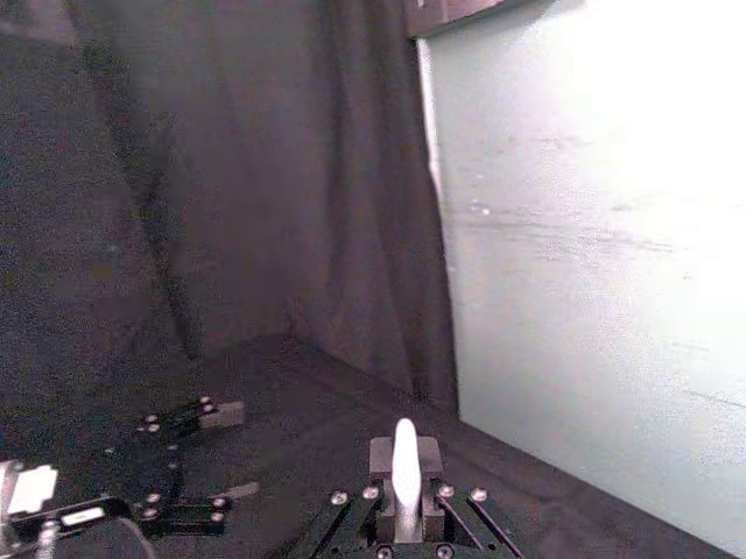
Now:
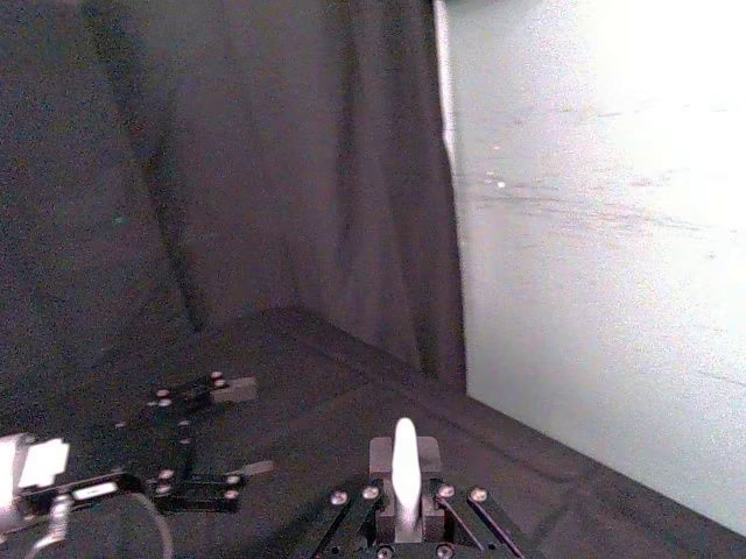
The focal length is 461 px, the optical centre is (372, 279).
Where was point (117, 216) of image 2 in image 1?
[111, 246]
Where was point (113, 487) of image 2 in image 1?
[100, 512]
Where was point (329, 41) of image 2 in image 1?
[318, 78]
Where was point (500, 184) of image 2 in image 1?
[485, 211]
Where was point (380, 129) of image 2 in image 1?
[369, 160]
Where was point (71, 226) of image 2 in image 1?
[67, 256]
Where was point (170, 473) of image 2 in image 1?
[157, 497]
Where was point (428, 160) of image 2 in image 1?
[415, 189]
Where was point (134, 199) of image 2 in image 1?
[129, 230]
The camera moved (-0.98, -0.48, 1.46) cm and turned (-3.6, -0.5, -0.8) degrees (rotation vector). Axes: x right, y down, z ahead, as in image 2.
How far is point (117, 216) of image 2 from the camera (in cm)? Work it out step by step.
Same point in image 1: (111, 246)
Lens distortion: small
Corrected for the turn = (111, 246) rotated by (3.6, 0.5, 0.8) degrees = (115, 213)
Parallax in y = 213 - 216 = -3 px, too small to triangulate
Estimated depth ≈ 68.4 cm
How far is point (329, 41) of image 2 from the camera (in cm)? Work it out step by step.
Same point in image 1: (318, 78)
Lens distortion: small
Corrected for the turn = (318, 78) rotated by (3.6, 0.5, 0.8) degrees = (324, 42)
Parallax in x = 324 - 329 = -5 px, too small to triangulate
Estimated depth ≈ 72.9 cm
